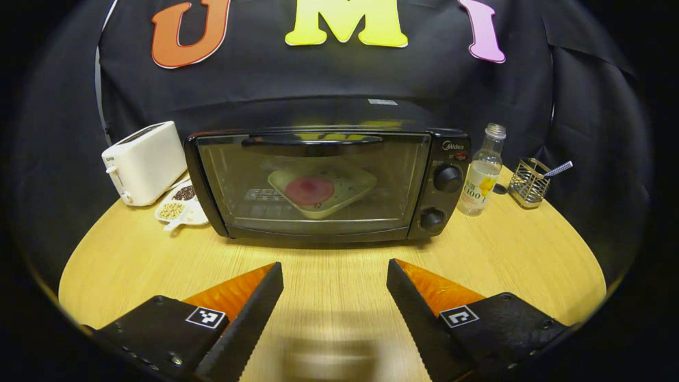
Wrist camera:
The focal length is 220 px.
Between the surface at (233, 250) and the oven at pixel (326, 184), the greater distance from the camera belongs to the surface at (233, 250).
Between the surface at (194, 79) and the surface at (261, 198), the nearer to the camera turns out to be the surface at (261, 198).
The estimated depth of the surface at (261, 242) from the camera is 0.325 m.
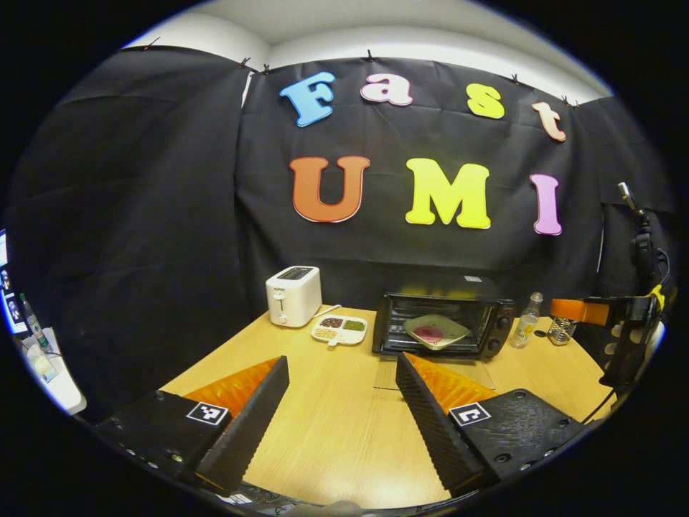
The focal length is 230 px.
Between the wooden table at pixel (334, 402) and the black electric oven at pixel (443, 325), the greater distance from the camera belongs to the black electric oven.
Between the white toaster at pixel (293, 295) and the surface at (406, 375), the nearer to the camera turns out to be the surface at (406, 375).
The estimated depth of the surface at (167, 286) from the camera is 0.632 m.
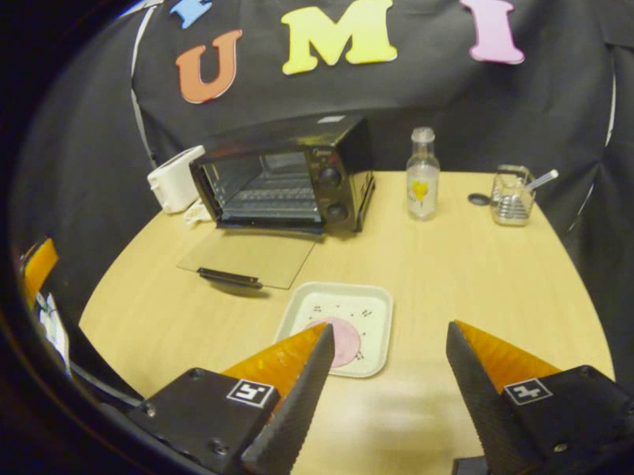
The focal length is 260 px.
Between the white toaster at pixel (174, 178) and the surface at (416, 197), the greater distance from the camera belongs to the white toaster at pixel (174, 178).
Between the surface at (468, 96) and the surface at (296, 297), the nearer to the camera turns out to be the surface at (296, 297).
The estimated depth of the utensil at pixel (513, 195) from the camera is 0.351 m.
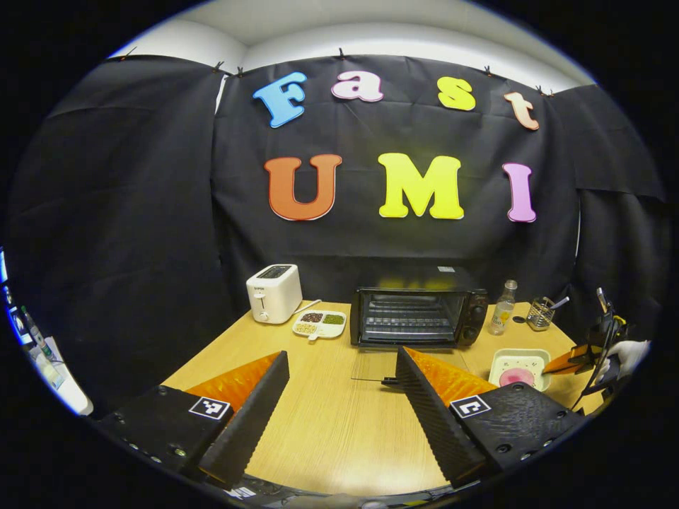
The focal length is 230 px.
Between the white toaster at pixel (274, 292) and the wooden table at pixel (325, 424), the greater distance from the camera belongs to the white toaster.
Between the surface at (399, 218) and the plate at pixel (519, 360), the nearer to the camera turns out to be the plate at pixel (519, 360).
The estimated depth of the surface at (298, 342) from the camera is 0.581 m.
